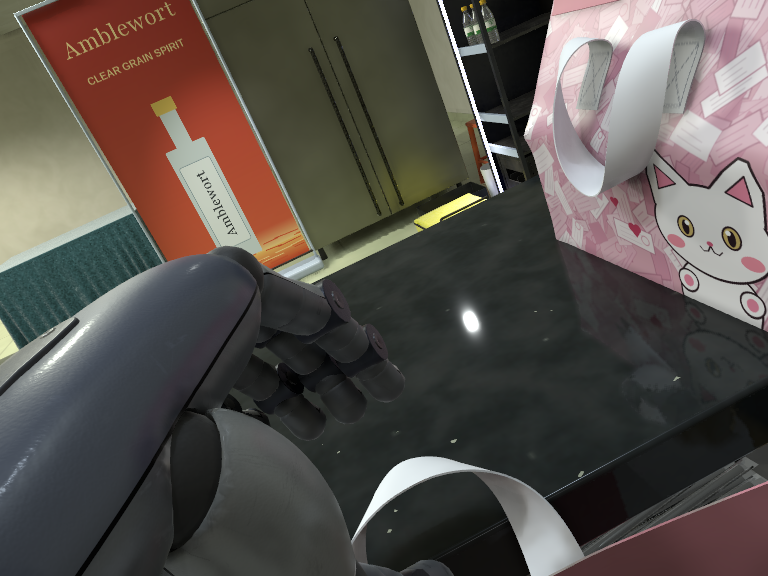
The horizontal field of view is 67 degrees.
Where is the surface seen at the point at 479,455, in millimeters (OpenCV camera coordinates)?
(52, 92, 316)

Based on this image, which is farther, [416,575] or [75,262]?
[75,262]

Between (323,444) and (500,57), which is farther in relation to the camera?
(500,57)

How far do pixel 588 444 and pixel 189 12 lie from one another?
3707 mm

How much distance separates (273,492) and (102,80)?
12.613ft

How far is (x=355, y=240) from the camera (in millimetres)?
4249

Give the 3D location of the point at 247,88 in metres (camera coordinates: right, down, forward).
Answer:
(-0.846, -1.237, 3.588)

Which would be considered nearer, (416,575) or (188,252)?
(416,575)

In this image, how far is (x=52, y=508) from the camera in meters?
0.070

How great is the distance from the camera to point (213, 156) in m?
3.636

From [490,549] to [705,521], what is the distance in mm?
100

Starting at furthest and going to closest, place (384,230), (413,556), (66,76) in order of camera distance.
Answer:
(384,230), (66,76), (413,556)

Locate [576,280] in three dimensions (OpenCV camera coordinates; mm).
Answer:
(146, -6, 440)

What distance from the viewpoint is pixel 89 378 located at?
87 millimetres

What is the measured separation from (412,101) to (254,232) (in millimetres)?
1368

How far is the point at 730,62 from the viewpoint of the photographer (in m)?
0.287

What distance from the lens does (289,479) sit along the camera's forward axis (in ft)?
0.326

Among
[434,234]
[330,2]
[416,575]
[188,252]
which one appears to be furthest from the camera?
[188,252]

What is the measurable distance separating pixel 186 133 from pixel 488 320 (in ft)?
11.526

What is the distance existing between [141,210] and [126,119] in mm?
549

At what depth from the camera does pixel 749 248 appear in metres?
0.301

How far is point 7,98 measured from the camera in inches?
306.27

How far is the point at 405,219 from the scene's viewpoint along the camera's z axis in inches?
166.56
